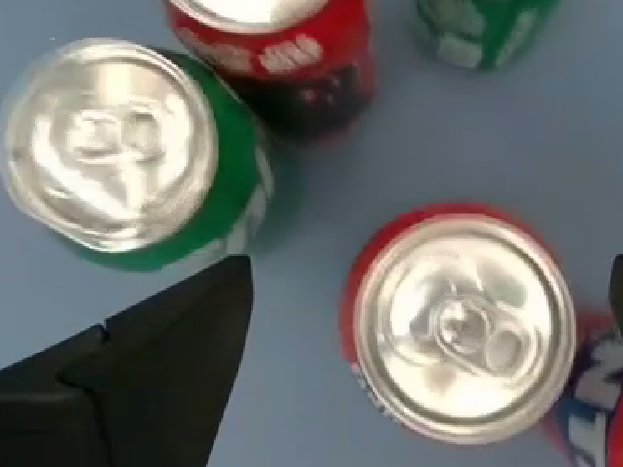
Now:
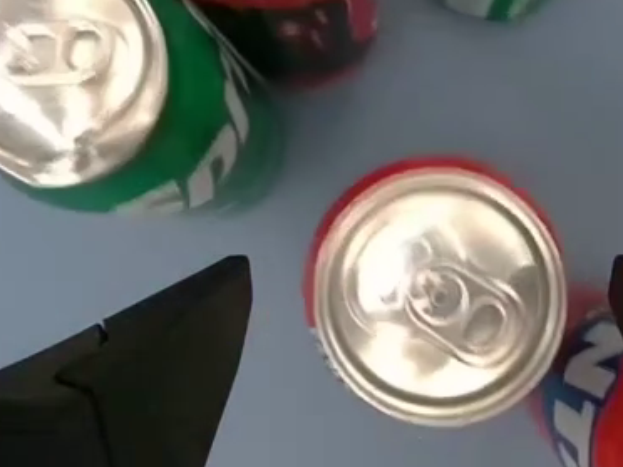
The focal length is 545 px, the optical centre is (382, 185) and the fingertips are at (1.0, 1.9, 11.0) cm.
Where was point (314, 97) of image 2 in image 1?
[325, 149]
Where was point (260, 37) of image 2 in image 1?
[279, 102]
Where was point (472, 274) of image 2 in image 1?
[491, 307]
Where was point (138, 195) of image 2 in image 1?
[187, 253]
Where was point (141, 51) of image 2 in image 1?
[192, 129]
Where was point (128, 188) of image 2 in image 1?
[180, 248]
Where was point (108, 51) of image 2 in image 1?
[163, 130]
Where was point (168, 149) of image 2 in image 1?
[214, 212]
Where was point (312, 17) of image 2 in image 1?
[328, 84]
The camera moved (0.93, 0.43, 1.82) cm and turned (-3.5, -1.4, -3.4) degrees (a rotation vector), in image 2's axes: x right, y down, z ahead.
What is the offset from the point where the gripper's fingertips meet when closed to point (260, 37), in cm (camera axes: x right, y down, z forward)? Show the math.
Match in image 1: (279, 102)
Lens distortion: small
With the camera's turn undone = (279, 102) rotated by (3.5, 1.4, 3.4) degrees = (298, 62)
Parallax in x = 298 - 260 = 38 px
Pixels from centre = 298 - 382 = -84 px
Depth = (focal length * move right - pixels from centre * move ahead) / parallax = (545 * 0.93 - (-84) * 1.82) / 38 = (506.85 - (-152.88)) / 38 = 659.73 / 38 = 17.4 cm
Right of the camera = (x - centre x) * depth / focal length = (260 - 382) * 17.4 / 545 = -3.9 cm
Down from the camera = (y - centre y) * depth / focal length = (37 - 185) * 17.4 / 545 = -4.7 cm
From the fingertips = (right, down, depth) - fingertips = (-3.9, -4.7, 17.4) - (1.0, 1.9, 11.0) = (-4.9, -6.6, 6.4) cm
Between the fingers? no
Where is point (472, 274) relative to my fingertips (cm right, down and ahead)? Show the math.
Match in image 1: (491, 307)
Lens distortion: small
With the camera's turn undone = (491, 307) rotated by (3.5, 1.4, 3.4) degrees = (497, 280)
Parallax in x = 497 - 472 = 25 px
Pixels from centre = 497 - 382 = 115 px
Depth = (focal length * move right - pixels from centre * move ahead) / parallax = (545 * 0.93 - 115 * 1.82) / 25 = (506.85 - 209.3) / 25 = 297.55 / 25 = 11.9 cm
Right of the camera = (x - centre x) * depth / focal length = (472 - 382) * 11.9 / 545 = 2.0 cm
Down from the camera = (y - centre y) * depth / focal length = (274 - 185) * 11.9 / 545 = 1.9 cm
From the fingertips = (right, down, depth) - fingertips = (2.0, 1.9, 11.9) - (1.0, 1.9, 11.0) = (1.0, 0.0, 0.9) cm
Between the fingers? maybe
